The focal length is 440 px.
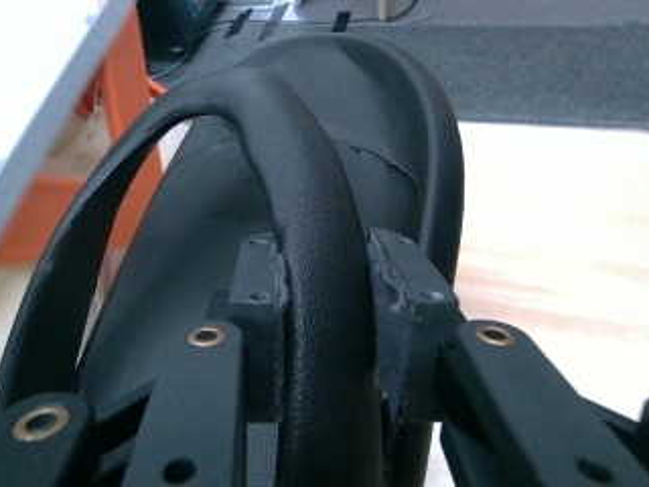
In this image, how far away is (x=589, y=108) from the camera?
1.161m

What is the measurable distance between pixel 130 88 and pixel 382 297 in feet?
0.573

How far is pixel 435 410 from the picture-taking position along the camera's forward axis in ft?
0.249

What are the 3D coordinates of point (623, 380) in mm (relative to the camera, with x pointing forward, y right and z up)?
(236, 152, -70)

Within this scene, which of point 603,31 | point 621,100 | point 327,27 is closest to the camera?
point 621,100

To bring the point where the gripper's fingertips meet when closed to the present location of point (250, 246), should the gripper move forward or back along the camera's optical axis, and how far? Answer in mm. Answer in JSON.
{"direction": "back", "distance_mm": 20}

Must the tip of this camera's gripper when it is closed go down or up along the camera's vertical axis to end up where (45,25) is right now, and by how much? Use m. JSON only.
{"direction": "up", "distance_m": 0.101}

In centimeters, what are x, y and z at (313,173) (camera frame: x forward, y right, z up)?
(9.6, -0.3, 1.5)

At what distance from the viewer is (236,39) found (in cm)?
153.8

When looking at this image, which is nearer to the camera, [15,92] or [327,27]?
[15,92]

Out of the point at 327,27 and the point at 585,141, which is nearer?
the point at 585,141

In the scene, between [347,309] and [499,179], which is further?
[499,179]

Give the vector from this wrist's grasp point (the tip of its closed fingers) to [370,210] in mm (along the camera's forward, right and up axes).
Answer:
(36, 15, 18)

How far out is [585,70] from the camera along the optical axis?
123.0cm

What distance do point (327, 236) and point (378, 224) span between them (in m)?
0.054

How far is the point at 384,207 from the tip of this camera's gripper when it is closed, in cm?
4.3

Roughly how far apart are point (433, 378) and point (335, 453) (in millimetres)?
22

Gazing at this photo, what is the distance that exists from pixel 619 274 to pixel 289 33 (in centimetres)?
149.9

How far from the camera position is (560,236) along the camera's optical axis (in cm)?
28.3

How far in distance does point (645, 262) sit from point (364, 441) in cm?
25.7

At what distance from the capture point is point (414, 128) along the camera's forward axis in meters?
0.160

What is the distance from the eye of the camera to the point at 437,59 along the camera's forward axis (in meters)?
1.345

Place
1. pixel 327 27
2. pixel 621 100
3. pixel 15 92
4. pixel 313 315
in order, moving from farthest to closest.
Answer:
pixel 327 27 → pixel 621 100 → pixel 15 92 → pixel 313 315

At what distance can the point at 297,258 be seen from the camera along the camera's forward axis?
88 mm

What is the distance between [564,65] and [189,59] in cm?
116.7

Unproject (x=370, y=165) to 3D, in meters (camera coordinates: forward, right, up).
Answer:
(0.163, 0.016, 0.029)

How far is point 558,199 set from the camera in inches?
11.69
